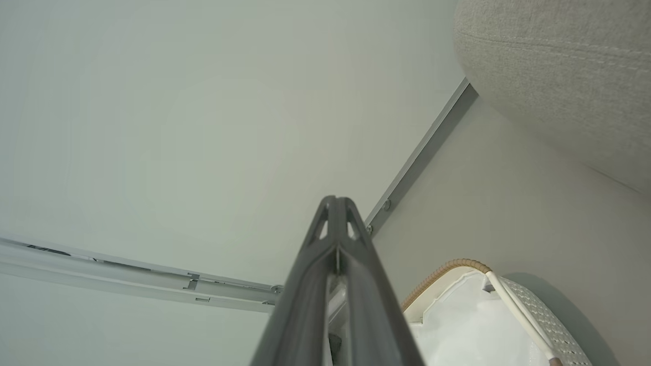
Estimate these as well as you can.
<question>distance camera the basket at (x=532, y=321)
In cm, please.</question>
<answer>29.4</answer>
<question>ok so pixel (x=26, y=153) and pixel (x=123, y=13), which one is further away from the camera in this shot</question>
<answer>pixel (x=26, y=153)</answer>
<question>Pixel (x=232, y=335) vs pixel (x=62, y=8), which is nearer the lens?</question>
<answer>pixel (x=62, y=8)</answer>
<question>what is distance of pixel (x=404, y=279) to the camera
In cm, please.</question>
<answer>69.9</answer>
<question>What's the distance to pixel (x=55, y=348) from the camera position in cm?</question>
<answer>51.3</answer>
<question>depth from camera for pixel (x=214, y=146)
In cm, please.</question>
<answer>61.4</answer>
